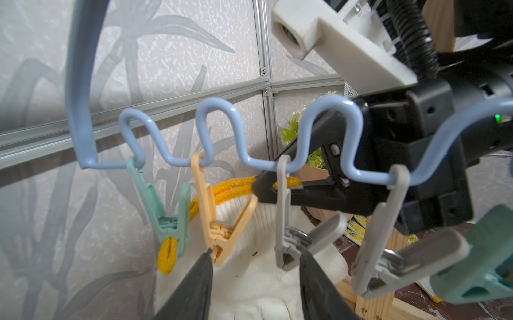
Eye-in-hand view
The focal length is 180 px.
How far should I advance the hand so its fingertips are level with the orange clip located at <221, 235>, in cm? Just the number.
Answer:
2.4
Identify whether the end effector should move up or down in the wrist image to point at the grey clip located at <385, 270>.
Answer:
down
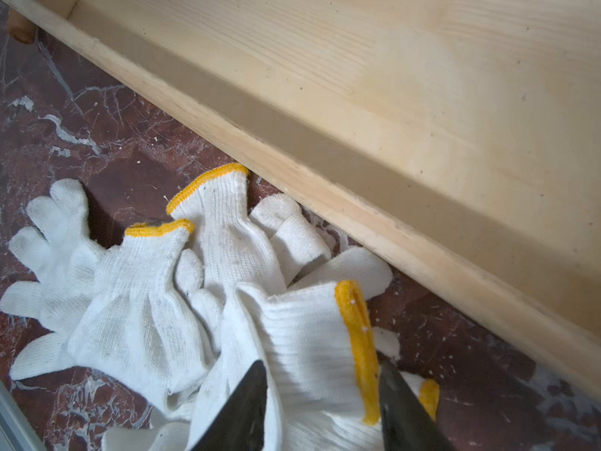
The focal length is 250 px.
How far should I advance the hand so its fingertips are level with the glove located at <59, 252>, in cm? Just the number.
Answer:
13.0
